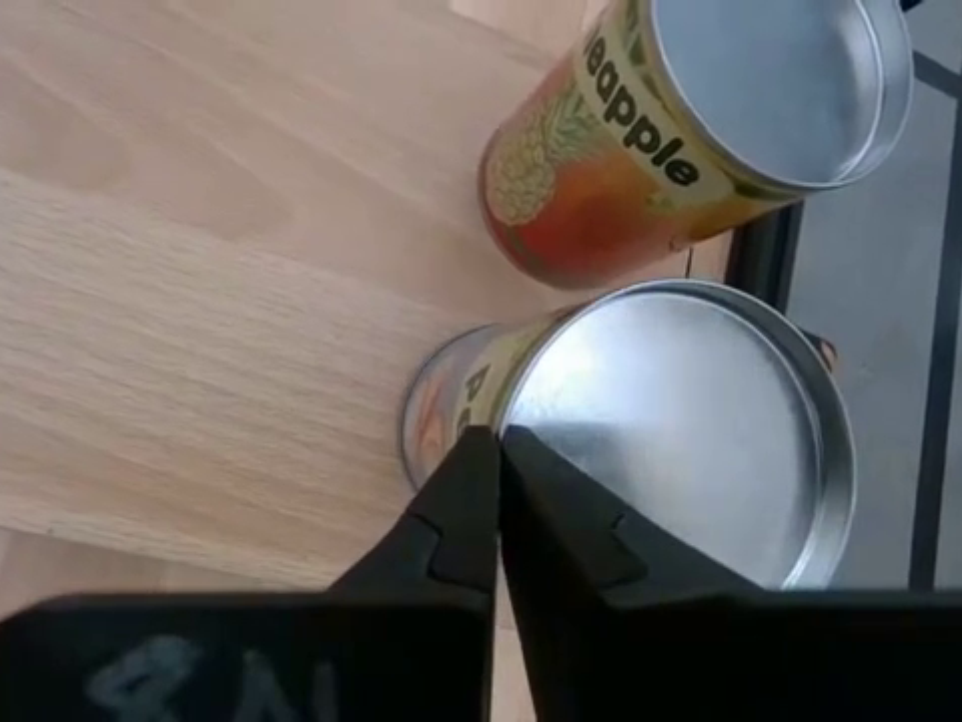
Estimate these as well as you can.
Do we move right or left to line up with the can at (718, 109)?
(A) right
(B) left
Answer: (A) right
How much up-down offset separates the can at (718, 109) from the TCP's approach line in the tool frame?
(A) 5.7 cm up
(B) 5.7 cm down
Answer: (A) 5.7 cm up
What's the approach distance from the fingertips to the can at (718, 109)?
(A) 16.0 cm
(B) 7.2 cm
(C) 10.7 cm
(D) 4.8 cm
Answer: (D) 4.8 cm
